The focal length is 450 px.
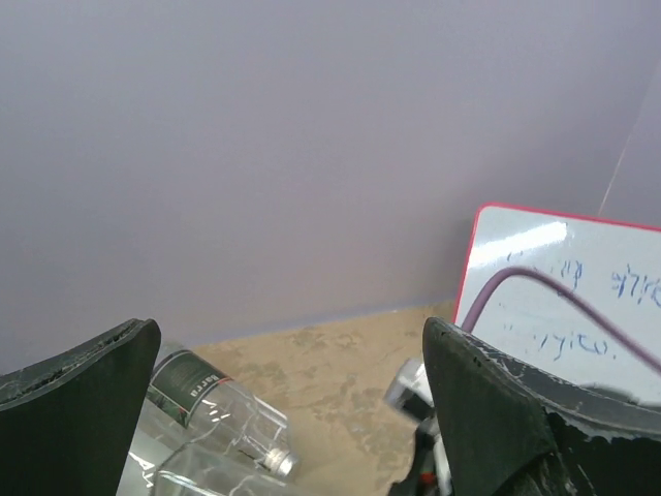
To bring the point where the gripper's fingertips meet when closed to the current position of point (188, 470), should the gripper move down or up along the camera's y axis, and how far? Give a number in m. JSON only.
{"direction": "down", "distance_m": 0.219}

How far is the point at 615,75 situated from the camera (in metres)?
0.778

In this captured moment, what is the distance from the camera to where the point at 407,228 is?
825 mm

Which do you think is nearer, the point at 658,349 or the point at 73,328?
the point at 658,349

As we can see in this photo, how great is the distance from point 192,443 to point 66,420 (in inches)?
17.64

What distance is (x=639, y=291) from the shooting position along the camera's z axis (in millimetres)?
694

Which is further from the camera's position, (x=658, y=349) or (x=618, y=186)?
(x=618, y=186)

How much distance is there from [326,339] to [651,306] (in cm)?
52.5

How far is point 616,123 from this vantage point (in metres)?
0.834

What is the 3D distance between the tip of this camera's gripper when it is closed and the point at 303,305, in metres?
0.711

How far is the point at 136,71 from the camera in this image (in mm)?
566

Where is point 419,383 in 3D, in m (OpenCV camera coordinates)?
(0.055, 0.084, 0.276)

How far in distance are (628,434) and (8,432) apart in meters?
0.094

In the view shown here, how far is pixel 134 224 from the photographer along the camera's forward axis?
673 millimetres

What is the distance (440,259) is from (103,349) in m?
0.828

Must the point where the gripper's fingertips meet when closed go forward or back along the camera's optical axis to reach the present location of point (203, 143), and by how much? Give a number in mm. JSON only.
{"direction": "forward", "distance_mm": 490}

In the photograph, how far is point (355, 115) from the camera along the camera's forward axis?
0.682 m

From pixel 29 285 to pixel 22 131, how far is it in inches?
9.95

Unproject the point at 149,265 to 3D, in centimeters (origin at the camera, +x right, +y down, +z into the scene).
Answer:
(-29.9, 2.8, 71.6)

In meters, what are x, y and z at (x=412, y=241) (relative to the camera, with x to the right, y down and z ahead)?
(0.154, -0.012, 0.845)

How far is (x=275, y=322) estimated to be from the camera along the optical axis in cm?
85.7

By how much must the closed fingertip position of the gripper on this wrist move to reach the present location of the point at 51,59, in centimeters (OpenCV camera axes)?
(-33.2, -26.0, 38.4)

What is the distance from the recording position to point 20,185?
596 mm

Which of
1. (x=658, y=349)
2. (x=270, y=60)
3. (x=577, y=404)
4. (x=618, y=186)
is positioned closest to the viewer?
(x=577, y=404)

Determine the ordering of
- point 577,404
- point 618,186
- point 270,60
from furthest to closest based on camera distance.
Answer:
point 618,186 → point 270,60 → point 577,404

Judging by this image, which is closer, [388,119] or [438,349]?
[438,349]

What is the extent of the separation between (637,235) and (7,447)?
2.714 ft
